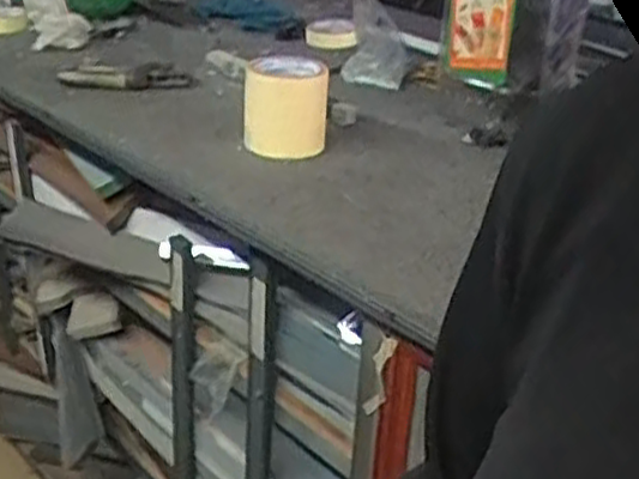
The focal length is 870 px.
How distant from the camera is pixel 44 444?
175.3 centimetres

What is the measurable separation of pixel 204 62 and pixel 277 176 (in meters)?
0.428

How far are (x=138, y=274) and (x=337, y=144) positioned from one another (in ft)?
1.024

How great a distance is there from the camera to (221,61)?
4.324 ft

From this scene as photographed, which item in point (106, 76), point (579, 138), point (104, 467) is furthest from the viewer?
point (104, 467)

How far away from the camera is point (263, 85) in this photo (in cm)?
97.6

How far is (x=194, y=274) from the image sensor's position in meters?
1.043

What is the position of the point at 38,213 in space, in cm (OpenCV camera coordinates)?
(-42.5, -3.9, 129.9)

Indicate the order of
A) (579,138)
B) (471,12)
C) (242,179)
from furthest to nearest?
(471,12), (242,179), (579,138)

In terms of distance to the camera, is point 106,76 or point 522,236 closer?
point 522,236

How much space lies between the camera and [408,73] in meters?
1.252

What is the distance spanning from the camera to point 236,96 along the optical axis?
1170mm

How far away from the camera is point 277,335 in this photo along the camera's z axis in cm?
93.1

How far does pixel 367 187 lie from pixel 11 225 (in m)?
0.629

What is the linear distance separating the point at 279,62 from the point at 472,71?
242 mm

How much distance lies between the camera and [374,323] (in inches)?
29.83

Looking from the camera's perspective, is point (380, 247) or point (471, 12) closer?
point (380, 247)

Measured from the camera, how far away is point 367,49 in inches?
49.15

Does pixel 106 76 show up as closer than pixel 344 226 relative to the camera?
No

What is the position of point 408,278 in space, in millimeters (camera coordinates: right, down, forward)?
(77, 34, 759)

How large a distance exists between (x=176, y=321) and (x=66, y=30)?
52.9 cm

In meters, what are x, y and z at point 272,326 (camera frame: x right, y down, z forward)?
(-0.050, 0.093, 0.928)

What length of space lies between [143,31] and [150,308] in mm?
544
